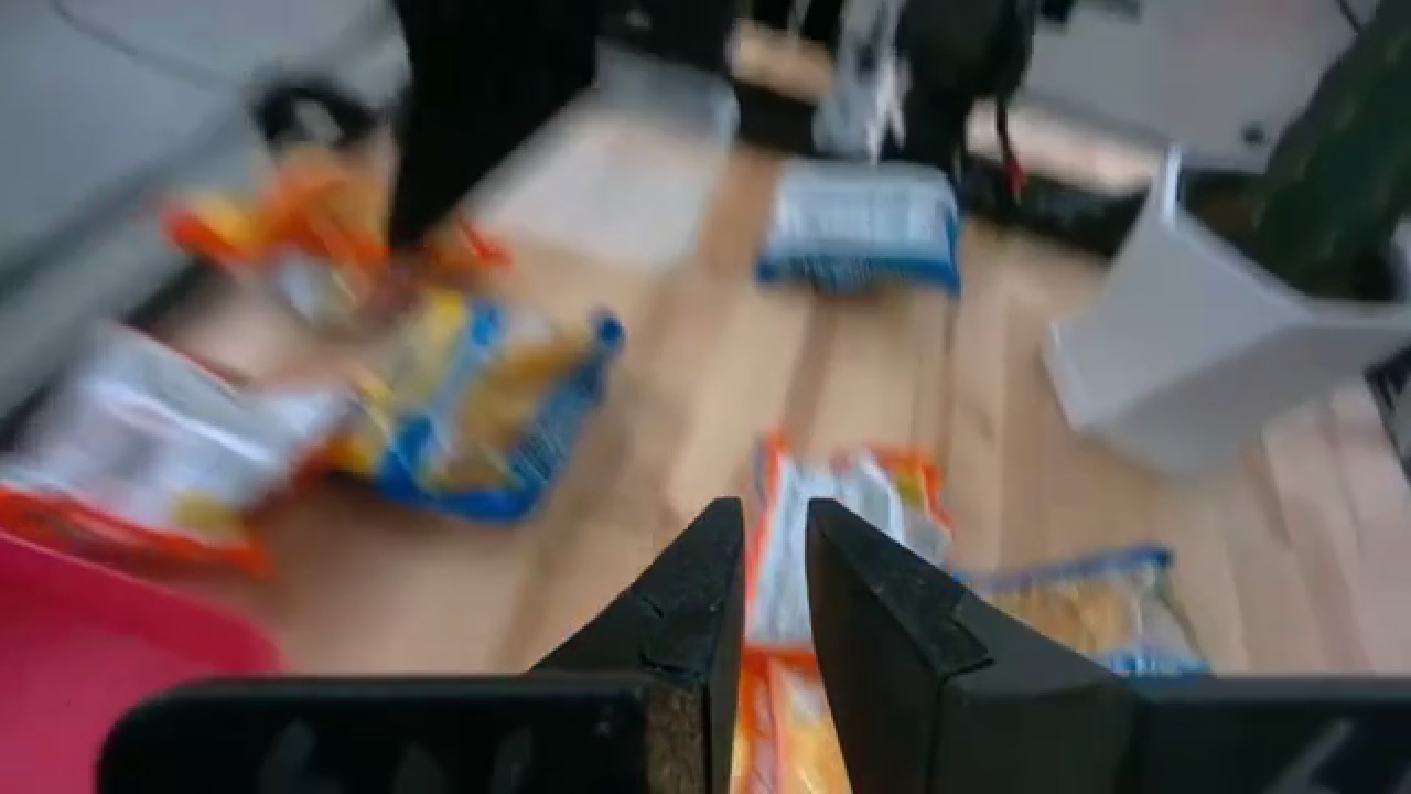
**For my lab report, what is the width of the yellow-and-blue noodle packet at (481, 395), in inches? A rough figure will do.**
roughly 4in

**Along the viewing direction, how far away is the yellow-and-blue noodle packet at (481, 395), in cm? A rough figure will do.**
roughly 33cm

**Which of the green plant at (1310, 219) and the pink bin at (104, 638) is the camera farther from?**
the green plant

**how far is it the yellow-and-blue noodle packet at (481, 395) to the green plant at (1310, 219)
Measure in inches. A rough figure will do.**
roughly 16in

